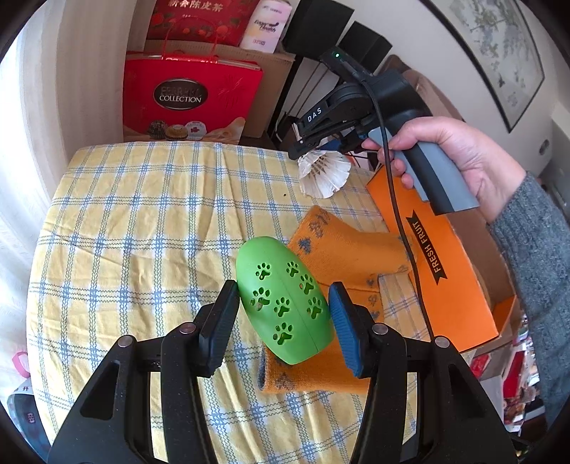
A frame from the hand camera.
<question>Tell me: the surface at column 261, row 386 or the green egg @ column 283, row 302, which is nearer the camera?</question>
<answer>The green egg @ column 283, row 302</answer>
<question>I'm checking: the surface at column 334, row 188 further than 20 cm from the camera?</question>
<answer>Yes</answer>
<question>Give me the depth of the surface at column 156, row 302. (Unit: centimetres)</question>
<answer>Approx. 13.8 cm</answer>
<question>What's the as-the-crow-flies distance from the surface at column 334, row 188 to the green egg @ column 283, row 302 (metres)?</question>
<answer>Approx. 0.202 m</answer>
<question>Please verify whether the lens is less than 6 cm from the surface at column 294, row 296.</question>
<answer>No</answer>
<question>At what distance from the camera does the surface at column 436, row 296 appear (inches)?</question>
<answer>Approx. 8.3 in</answer>
